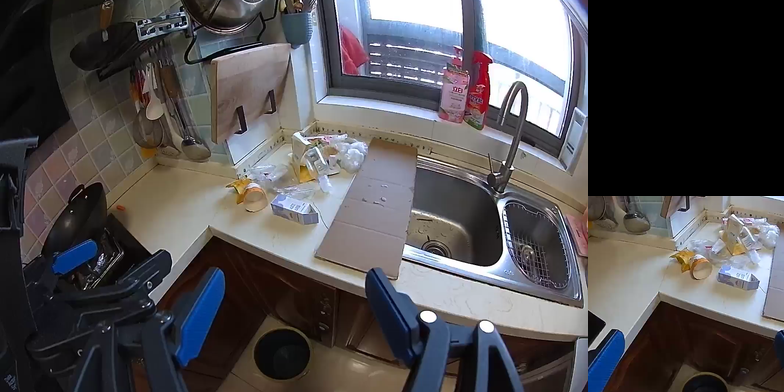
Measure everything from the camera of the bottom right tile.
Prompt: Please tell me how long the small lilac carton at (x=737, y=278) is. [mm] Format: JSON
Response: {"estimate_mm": 113}

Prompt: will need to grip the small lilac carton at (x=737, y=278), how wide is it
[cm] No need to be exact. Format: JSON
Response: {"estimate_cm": 5}

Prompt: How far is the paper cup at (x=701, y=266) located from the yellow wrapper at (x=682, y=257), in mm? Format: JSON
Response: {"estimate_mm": 73}

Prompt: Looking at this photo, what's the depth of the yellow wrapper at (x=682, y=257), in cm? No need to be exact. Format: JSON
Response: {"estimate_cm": 53}

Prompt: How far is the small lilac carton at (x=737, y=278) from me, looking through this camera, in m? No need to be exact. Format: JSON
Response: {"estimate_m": 0.46}

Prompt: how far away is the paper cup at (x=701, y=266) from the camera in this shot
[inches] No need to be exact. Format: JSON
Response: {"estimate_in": 19}

